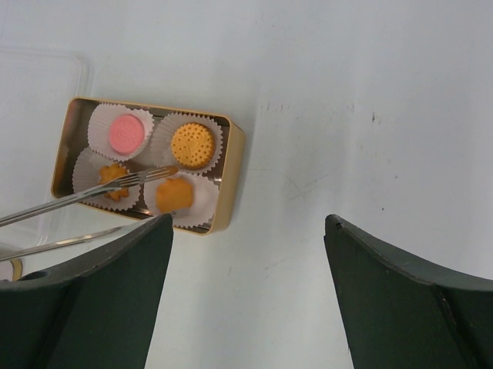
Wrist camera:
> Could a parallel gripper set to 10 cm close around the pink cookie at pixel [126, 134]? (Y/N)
Y
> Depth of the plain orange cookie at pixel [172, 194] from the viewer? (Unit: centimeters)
approx. 31.7 cm
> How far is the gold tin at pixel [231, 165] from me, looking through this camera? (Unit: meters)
approx. 0.294 m
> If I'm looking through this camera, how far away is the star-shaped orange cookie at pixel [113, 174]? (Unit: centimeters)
approx. 34.3 cm
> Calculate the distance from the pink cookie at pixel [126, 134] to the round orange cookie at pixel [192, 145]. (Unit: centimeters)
approx. 8.5 cm
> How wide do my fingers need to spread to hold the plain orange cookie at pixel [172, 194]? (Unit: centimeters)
approx. 4.1 cm
